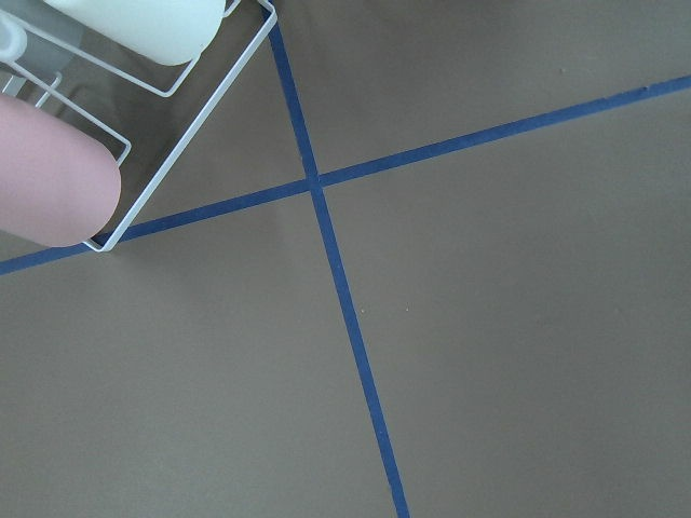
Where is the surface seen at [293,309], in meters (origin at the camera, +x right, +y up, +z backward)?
(-0.042, -0.037, -0.396)

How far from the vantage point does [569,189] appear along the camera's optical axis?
1.276ft

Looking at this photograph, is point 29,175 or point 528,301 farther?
point 528,301

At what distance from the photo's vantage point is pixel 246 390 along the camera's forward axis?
1.313ft

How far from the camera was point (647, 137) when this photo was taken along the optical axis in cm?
38.6

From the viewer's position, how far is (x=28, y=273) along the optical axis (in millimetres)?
395

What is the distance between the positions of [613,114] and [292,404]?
33.7cm

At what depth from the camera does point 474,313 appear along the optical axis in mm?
396

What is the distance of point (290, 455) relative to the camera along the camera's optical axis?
0.40m

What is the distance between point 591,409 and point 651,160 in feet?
0.66

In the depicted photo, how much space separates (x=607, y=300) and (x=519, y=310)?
2.72 inches

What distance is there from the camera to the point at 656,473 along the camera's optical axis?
0.40m

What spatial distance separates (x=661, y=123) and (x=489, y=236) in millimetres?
157

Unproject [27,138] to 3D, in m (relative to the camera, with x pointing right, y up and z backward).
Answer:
(-0.168, 0.065, -0.265)

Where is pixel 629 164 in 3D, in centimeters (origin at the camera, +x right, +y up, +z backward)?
(21.9, 7.5, -38.7)

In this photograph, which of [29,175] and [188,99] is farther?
[188,99]

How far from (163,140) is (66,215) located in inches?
4.37

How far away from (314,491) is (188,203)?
0.25 meters

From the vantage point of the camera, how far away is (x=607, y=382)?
39.9cm

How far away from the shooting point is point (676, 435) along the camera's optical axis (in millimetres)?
401

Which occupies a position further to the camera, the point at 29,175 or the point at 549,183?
the point at 549,183
